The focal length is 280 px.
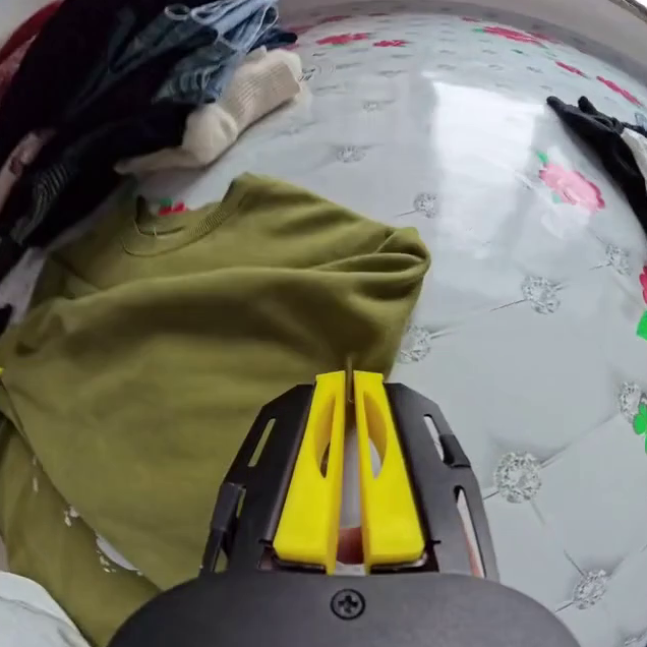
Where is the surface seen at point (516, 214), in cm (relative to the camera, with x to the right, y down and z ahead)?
(22.1, -13.9, 28.4)

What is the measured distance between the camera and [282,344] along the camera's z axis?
235 millimetres

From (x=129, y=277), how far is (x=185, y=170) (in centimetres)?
24.8

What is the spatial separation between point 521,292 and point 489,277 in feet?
0.115

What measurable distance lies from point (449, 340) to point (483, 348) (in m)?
0.032

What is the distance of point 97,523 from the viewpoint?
0.558ft

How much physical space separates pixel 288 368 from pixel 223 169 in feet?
1.325

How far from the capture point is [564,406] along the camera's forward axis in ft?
0.623

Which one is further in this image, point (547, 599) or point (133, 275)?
point (133, 275)

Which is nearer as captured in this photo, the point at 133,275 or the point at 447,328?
the point at 447,328

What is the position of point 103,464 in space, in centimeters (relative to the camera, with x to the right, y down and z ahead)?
(-21.8, 12.3, 20.6)

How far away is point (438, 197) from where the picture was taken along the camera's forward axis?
313 millimetres

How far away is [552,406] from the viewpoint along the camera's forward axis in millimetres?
192

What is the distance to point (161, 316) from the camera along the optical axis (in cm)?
26.2

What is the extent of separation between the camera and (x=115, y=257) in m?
0.419

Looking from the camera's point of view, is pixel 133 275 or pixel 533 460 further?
pixel 133 275

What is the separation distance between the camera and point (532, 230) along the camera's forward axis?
27.1 cm

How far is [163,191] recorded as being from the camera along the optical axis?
480mm

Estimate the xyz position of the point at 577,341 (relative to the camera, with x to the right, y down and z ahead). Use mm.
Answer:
(243, 4, 210)

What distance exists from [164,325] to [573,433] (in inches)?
15.59

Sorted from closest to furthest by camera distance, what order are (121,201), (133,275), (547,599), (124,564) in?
(547,599), (124,564), (133,275), (121,201)

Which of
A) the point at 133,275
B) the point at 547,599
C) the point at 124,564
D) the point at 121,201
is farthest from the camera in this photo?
the point at 121,201

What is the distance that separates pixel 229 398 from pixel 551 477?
11.10 inches
